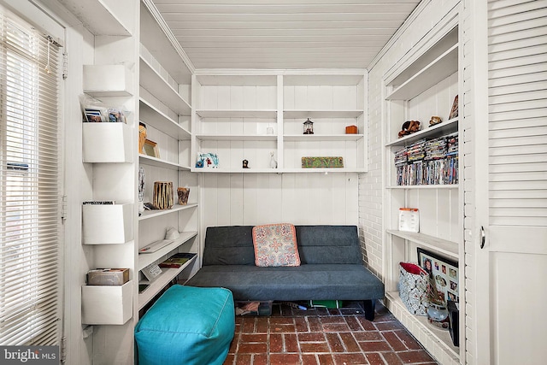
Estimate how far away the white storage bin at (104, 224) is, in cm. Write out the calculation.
Endpoints: (81, 223), (133, 223)
True span: about 29.0 cm
Span in the image = 133 - 81 = 52 px
Focal length: about 240 px
Distance from the camera = focal length * true span / span in the image = 240 * 29.0 / 52 = 133.8 cm
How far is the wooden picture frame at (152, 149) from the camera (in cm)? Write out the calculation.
Endpoints: (146, 138), (159, 158)
True span: about 20.2 cm
Span in the image = sqrt((159 - 146)^2 + (158 - 138)^2) = 24 px
Distance from the camera = focal length * true span / span in the image = 240 * 20.2 / 24 = 202.0 cm
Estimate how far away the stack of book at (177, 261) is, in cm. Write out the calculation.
Endpoints: (159, 265), (196, 254)
True span: about 40.5 cm
Span in the image = sqrt((196 - 159)^2 + (265 - 254)^2) = 39 px
Distance from the camera = focal length * true span / span in the image = 240 * 40.5 / 39 = 249.2 cm
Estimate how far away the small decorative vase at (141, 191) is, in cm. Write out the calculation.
Endpoints: (141, 167), (141, 215)
True span: about 33.9 cm
Span in the image = 215 - 167 = 48 px
Distance from the camera = focal length * true span / span in the image = 240 * 33.9 / 48 = 169.5 cm
